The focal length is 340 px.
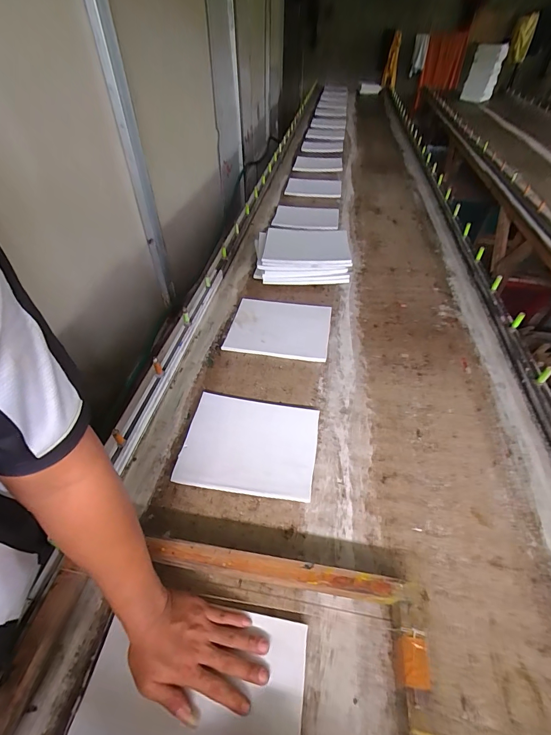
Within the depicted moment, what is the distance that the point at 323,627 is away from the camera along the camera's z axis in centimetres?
48.1

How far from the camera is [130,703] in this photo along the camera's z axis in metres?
0.415

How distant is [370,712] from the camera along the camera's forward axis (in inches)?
16.53

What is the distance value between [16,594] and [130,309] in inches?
46.13

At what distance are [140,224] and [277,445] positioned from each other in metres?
1.020

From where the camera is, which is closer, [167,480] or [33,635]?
[33,635]

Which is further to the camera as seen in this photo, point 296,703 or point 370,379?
point 370,379

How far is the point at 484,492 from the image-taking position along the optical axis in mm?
607

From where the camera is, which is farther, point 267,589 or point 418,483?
point 418,483

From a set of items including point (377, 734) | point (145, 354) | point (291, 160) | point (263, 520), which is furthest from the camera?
point (291, 160)

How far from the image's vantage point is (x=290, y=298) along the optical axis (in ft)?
3.310

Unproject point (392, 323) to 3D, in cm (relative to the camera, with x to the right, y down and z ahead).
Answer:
(32.1, -12.2, 93.2)

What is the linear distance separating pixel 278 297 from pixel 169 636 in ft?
2.665

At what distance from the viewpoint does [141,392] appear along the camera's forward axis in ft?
2.331

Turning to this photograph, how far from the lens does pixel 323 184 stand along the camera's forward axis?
147.8 centimetres

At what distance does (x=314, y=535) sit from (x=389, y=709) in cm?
21.9

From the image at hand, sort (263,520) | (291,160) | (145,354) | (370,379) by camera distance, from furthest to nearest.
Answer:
(291,160) → (145,354) → (370,379) → (263,520)

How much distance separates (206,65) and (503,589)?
2245mm

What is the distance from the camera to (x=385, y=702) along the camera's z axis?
16.84 inches

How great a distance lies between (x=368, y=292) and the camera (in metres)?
1.030

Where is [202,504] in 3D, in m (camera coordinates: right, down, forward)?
(-0.129, 0.243, 0.598)

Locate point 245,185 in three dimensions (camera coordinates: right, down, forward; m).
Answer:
(-0.191, -1.155, 2.147)

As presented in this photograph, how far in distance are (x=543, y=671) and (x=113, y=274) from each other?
1491 millimetres
